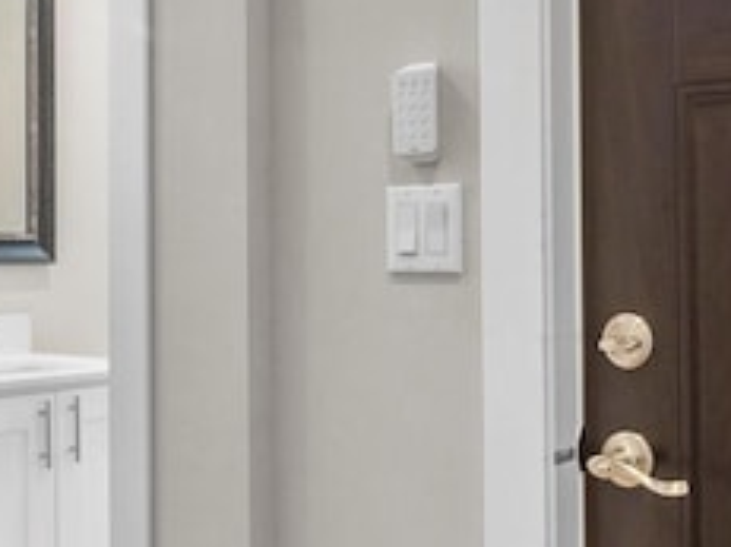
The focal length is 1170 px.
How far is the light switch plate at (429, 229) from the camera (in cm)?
155.1
